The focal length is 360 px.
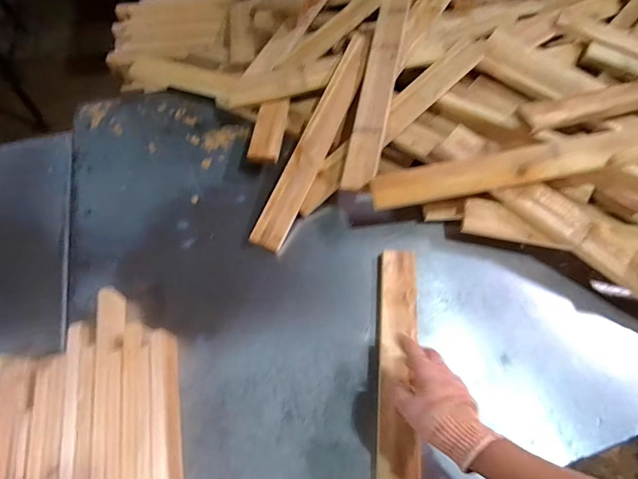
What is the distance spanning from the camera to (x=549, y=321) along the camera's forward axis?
24.80 inches

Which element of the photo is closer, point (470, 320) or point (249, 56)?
point (470, 320)

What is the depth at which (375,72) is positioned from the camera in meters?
0.75

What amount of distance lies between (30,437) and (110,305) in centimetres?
19.3

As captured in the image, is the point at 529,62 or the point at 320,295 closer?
the point at 320,295

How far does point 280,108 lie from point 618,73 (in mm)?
818

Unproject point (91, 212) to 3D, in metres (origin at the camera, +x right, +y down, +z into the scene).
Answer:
(-0.465, -0.054, 0.732)

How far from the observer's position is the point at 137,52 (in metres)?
1.18

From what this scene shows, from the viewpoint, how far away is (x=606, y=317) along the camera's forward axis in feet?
2.03

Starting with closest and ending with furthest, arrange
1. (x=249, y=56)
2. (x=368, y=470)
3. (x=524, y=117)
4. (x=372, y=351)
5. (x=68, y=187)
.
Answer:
1. (x=368, y=470)
2. (x=372, y=351)
3. (x=524, y=117)
4. (x=68, y=187)
5. (x=249, y=56)

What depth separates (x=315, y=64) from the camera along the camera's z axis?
876 mm

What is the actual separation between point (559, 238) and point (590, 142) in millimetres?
203

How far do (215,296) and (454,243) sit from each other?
0.47m

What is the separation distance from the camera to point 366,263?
2.210ft

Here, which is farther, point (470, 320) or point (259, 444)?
point (470, 320)

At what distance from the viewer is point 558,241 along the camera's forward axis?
629 mm

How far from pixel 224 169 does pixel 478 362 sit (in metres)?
0.63

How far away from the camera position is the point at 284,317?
2.057ft

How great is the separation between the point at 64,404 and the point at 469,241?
724mm

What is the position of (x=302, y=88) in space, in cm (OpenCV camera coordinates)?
(-3.8, -34.2, 80.9)

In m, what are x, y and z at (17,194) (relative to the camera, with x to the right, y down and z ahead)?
(-0.625, -0.093, 0.746)

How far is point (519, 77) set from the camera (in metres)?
0.80

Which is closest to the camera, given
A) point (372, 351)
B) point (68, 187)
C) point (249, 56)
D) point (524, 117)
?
point (372, 351)
